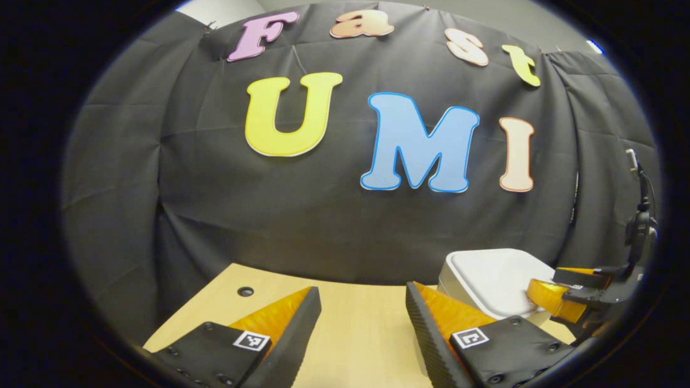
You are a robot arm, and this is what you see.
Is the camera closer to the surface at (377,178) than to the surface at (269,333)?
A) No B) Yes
A
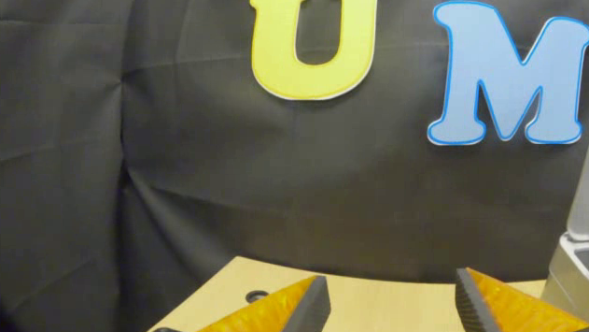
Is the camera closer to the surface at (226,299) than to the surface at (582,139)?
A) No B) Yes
A
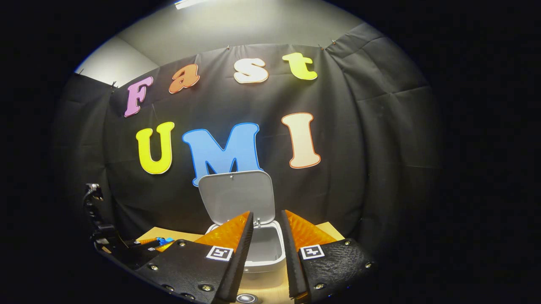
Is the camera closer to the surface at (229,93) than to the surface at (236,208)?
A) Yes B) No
B
